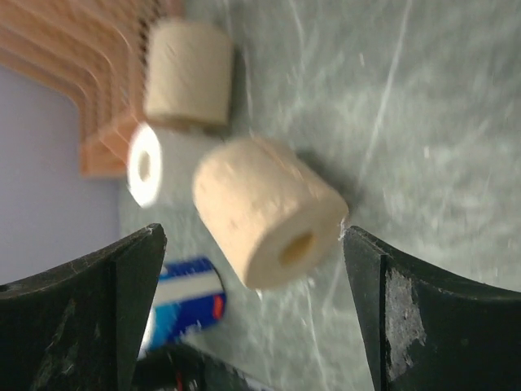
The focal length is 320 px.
Operator: Horizontal direction for moving the tan roll at pixel (272, 215) to the white roll at pixel (165, 156)? (left/right)
Robot: left
Operator: Would the fingertips end up beyond the tan roll at pixel (272, 215) if the gripper moved forward exactly 4 inches? Yes or no?
Robot: yes
Operator: If the robot picked up the white roll at pixel (165, 156) and carried it to the tan roll at pixel (272, 215), would that object end up farther from the camera or closer to it than where it started?
Robot: closer
Operator: Ignoring horizontal offset, is the white roll at pixel (165, 156) down or up from the tan roll at pixel (272, 215) in the frame?
Robot: up
